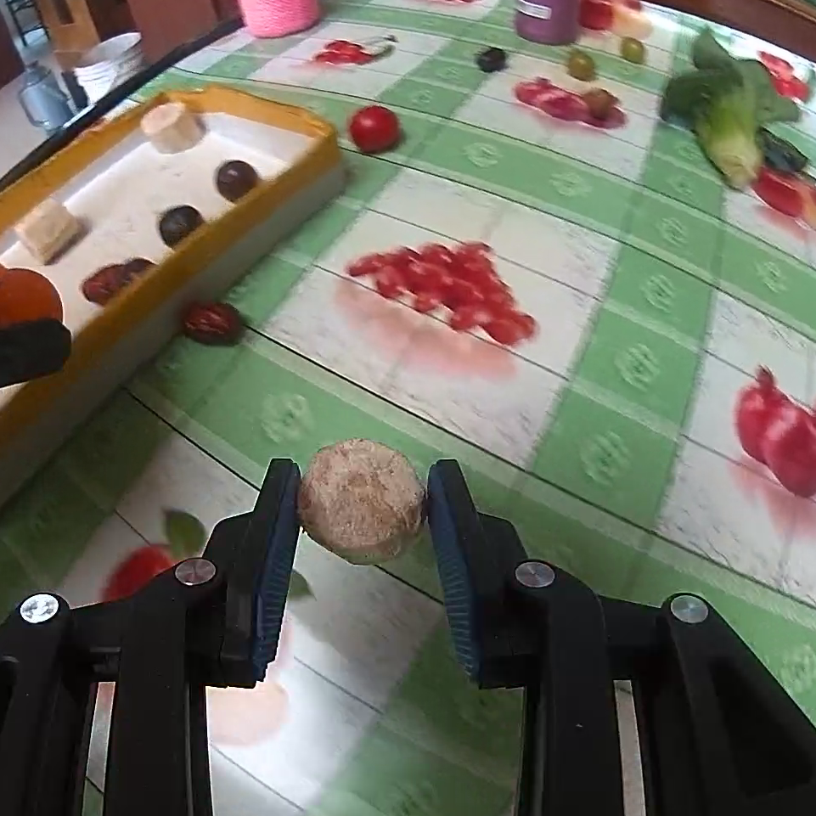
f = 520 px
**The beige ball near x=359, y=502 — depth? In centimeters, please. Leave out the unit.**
11.2

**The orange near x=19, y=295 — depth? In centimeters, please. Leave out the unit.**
15.0

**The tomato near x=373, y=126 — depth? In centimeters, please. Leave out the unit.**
29.9

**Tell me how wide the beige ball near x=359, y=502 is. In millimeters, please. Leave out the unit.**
29

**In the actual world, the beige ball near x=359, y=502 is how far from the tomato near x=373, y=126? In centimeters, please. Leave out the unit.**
25.0

